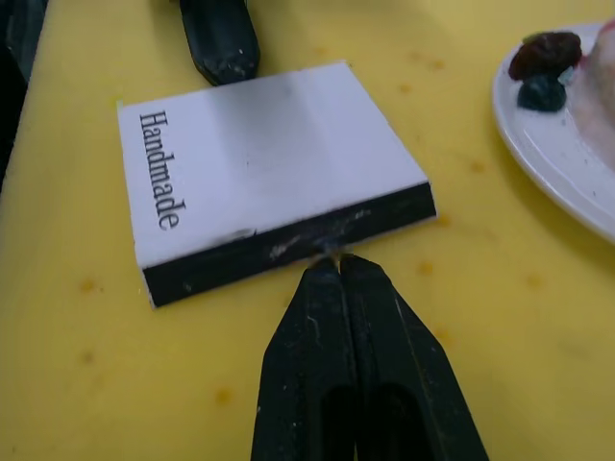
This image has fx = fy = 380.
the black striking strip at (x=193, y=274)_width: 1.0 cm
